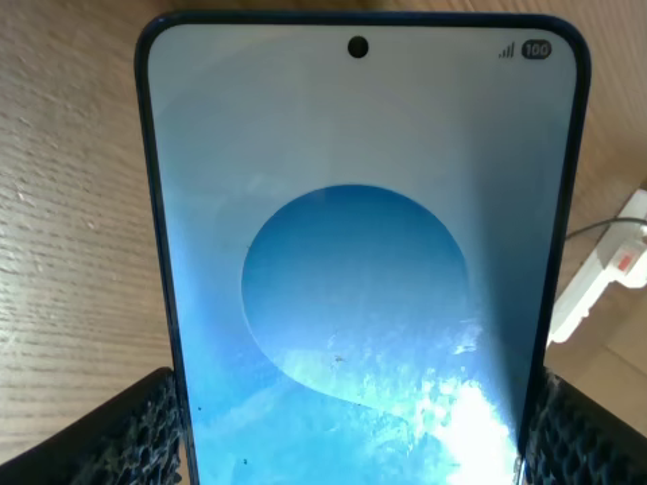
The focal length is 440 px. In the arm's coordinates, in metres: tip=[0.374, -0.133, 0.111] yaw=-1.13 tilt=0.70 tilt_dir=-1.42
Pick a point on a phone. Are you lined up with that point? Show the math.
Phone: at (364, 135)
Where the gripper would land if it went straight down: (358, 397)
Gap right in the image ≈ 0.007 m
Gap up in the image ≈ 0.057 m
Image right, in the arm's axes = (cos(yaw), sin(yaw)) = (cos(-1.13), sin(-1.13)) = (0.427, -0.904)
Image up, in the arm's axes = (-sin(yaw), cos(yaw)) = (0.904, 0.427)
Move = gap right × image right + gap up × image up = 0.007 × (0.427, -0.904) + 0.057 × (0.904, 0.427) = (0.055, 0.018) m
Target = tip + move = (0.374, -0.133) + (0.055, 0.018) = (0.429, -0.115) m
Distance to move = √(0.055² + 0.018²) = 0.058 m
Lined up (within 0.02 m)? 0.058 ≥ 0.02, so no
